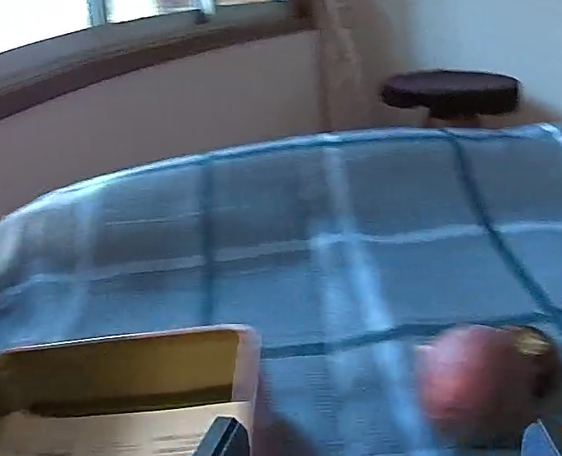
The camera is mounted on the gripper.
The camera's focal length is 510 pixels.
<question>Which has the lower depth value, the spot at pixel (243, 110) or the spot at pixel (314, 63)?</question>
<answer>The spot at pixel (243, 110)</answer>
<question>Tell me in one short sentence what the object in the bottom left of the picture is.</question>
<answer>It is an open, box-like container with a yellowish inside.</answer>
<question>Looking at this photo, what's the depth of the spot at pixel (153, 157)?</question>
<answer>5.1ft</answer>
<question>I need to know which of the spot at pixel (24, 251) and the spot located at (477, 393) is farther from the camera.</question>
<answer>The spot at pixel (24, 251)</answer>
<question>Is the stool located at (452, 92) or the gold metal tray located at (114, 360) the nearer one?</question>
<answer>The gold metal tray</answer>
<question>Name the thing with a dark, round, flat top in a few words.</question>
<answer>A stool</answer>
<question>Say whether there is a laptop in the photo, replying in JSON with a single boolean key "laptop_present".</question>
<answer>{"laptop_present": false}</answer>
